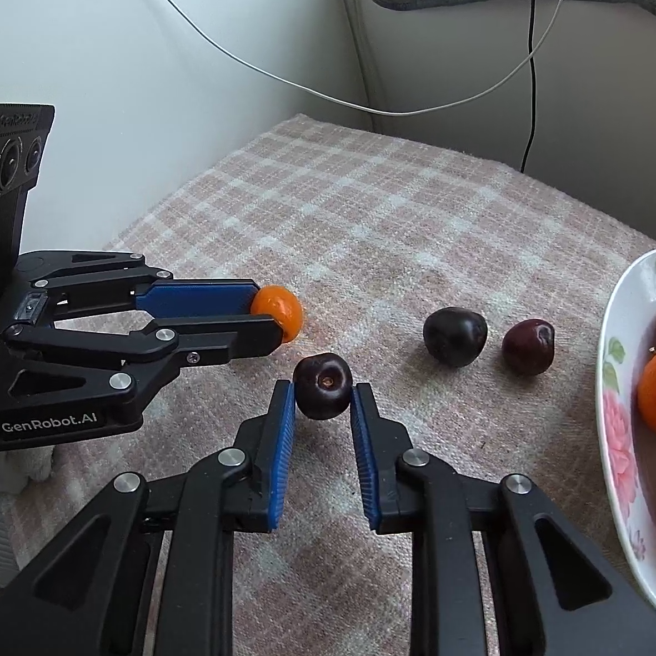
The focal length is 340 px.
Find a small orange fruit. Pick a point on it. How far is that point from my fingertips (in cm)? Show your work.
Where the fingertips would meet: at (321, 400), depth ≈ 12.9 cm
Small orange fruit: at (276, 302), depth ≈ 14.7 cm
Forward = object depth - fingertip depth = 14.7 - 12.9 = 1.8 cm
Right of the fingertips ≈ -1.9 cm
Down from the fingertips ≈ -3.8 cm
Straight-line distance = √(forward² + right² + down²) = √(1.8² + (-1.9)² + (-3.8)²) = 4.6 cm
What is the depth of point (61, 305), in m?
0.128
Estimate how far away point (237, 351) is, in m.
0.133
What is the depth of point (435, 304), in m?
0.162
